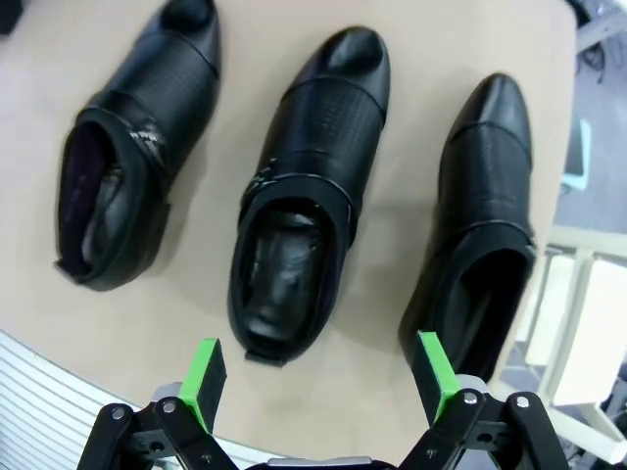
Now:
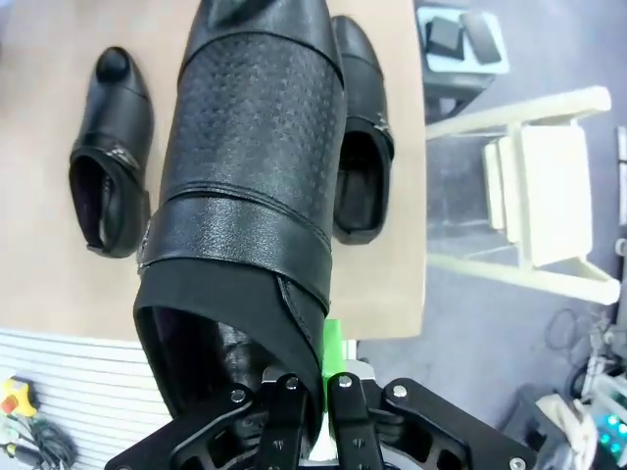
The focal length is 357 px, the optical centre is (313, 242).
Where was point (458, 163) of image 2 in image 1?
hidden
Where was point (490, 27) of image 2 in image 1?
[582, 137]
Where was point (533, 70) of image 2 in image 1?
[593, 189]
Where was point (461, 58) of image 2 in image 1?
hidden
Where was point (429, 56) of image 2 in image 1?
hidden
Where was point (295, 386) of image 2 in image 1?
on the gripper
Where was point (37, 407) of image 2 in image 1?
out of view
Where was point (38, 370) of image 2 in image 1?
out of view
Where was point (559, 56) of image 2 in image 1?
[620, 182]
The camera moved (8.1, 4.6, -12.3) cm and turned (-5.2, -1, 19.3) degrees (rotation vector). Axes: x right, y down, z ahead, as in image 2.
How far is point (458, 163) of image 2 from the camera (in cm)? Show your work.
In image 1: hidden, so can't triangulate
Estimated depth ≈ 127.4 cm
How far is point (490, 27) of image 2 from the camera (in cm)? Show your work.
In image 1: (582, 137)
Lens distortion: too large to triangulate
Estimated depth ≈ 80.9 cm
